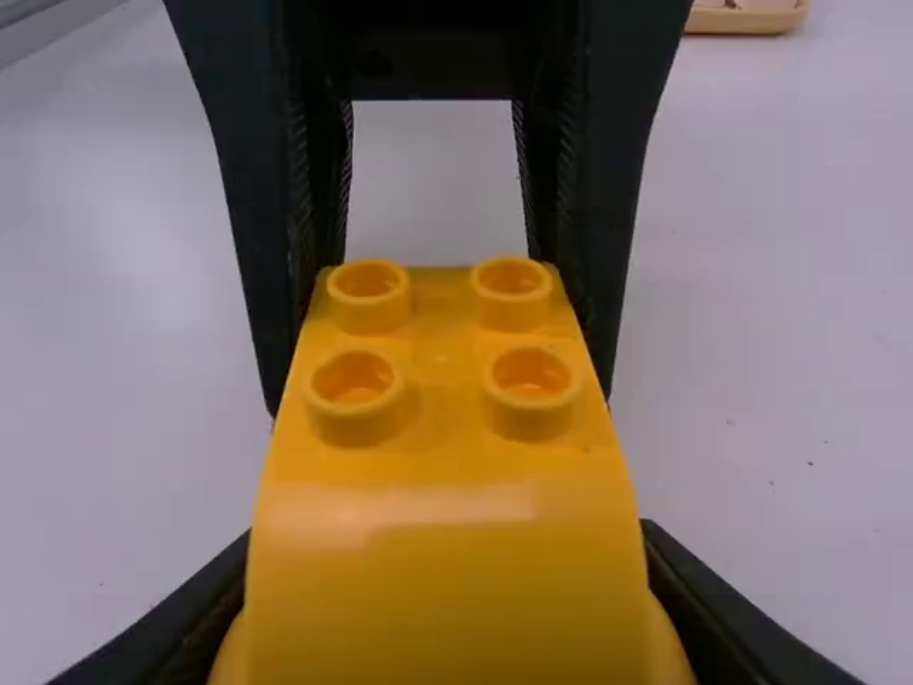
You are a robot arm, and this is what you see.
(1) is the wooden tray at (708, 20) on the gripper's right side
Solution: Yes
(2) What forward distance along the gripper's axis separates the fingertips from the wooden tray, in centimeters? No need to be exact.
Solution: About 33 centimeters
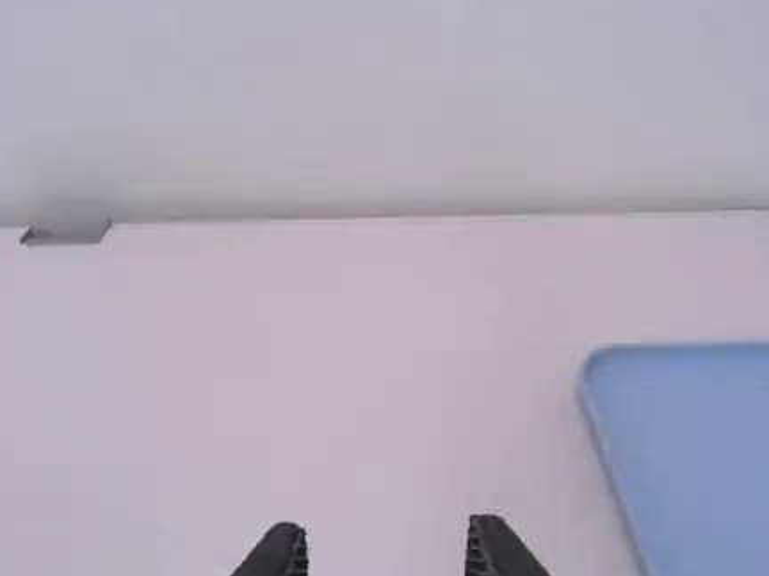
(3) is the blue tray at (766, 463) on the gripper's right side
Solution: Yes
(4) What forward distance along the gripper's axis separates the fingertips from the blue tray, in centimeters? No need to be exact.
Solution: About 22 centimeters
